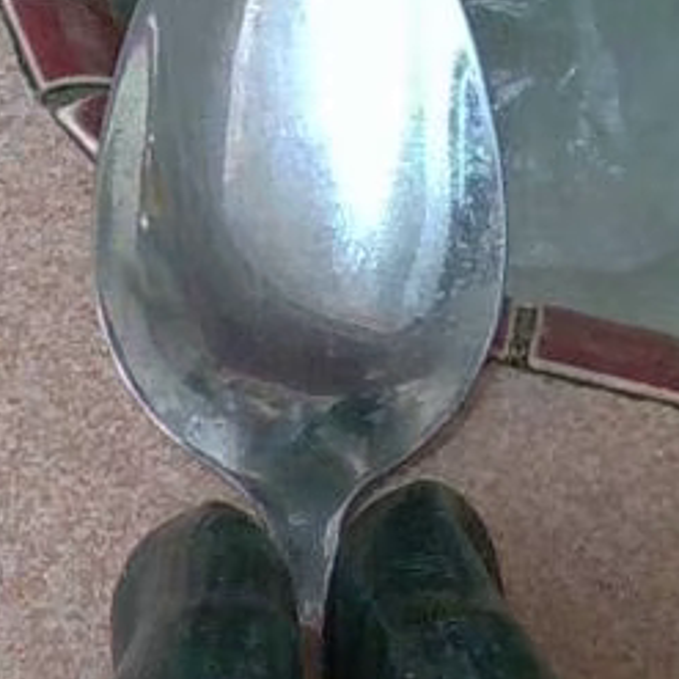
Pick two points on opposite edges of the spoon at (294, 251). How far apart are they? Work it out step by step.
Real span ≈ 4.1 cm
Edges: (97, 251), (501, 251)
Apparent span = 501 - 97 = 404 px
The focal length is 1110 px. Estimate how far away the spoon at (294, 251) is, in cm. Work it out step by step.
Depth = focal length × real span / apparent span = 1110 × 4.1 / 404 = 11.3 cm
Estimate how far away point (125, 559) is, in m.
0.102
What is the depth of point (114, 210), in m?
0.116
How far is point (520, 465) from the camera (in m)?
0.107
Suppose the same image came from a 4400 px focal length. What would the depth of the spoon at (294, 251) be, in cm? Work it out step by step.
Depth = focal length × real span / apparent span = 4400 × 4.1 / 404 = 44.7 cm
